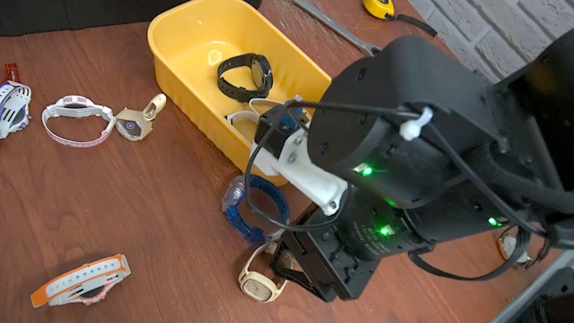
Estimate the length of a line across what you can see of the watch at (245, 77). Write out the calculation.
Actual size ~ 7.2 cm
Opposite edges: (218, 85), (271, 71)
Size in the image = sqrt((271 - 218)**2 + (85 - 71)**2) = 55 px
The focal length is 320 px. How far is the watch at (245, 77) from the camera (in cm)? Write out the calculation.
Depth = focal length * actual size / size in the image = 320 * 7.2 / 55 = 41.9 cm
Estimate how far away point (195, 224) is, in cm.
34.7
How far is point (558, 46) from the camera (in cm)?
15.7
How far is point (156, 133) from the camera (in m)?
0.383
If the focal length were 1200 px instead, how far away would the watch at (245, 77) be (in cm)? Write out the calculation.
Depth = focal length * actual size / size in the image = 1200 * 7.2 / 55 = 157.1 cm
